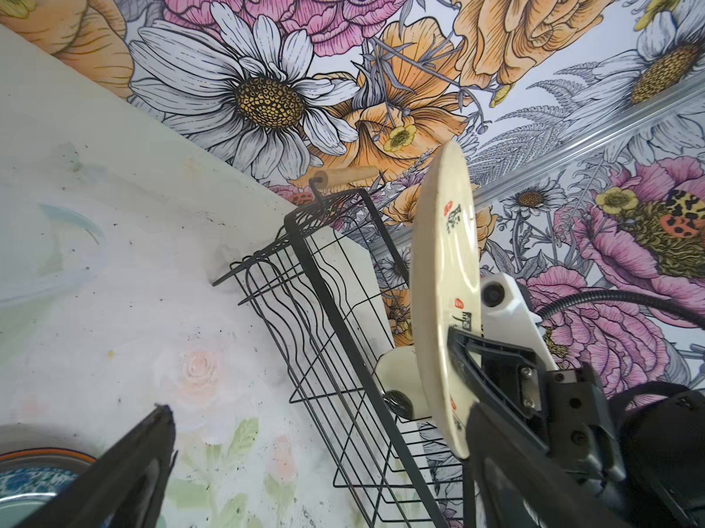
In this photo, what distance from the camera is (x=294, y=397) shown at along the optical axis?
42.7 centimetres

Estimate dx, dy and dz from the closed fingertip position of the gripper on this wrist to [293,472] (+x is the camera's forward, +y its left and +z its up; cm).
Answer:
(28.1, 6.6, -19.7)

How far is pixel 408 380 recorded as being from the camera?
0.579m

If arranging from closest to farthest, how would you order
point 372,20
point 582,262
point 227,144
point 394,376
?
1. point 372,20
2. point 227,144
3. point 394,376
4. point 582,262

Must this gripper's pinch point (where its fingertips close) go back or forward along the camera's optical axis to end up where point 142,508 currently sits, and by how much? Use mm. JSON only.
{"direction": "back", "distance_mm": 20}

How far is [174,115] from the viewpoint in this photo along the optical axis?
1.316ft

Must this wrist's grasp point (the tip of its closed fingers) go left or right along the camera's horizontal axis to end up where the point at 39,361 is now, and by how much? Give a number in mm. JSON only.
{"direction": "left", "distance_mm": 231}

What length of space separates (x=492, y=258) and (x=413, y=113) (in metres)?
0.430

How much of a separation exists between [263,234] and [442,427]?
412mm

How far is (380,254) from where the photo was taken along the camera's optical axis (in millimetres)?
946

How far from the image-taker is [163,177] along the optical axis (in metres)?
0.366

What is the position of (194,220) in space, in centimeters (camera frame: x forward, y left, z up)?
(38.3, 21.7, 5.6)

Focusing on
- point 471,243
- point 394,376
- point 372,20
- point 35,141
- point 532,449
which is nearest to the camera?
point 532,449

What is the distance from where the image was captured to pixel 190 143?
42.9 cm

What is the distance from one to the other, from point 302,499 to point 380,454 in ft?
0.721

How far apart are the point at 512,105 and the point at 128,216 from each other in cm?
65.5

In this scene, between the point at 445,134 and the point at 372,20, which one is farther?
the point at 445,134

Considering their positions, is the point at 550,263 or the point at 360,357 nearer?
the point at 360,357

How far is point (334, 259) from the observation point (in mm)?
695

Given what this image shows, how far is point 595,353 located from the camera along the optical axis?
664mm

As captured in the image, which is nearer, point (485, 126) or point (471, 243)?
point (471, 243)

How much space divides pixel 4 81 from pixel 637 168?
1033mm

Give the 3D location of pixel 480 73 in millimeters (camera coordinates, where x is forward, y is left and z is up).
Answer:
(500, -207, 292)

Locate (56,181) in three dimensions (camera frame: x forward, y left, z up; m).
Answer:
(0.257, 0.288, 0.075)

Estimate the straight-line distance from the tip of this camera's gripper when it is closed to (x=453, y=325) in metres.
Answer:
0.139

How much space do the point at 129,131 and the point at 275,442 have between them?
41.2 cm

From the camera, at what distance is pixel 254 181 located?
21.16 inches
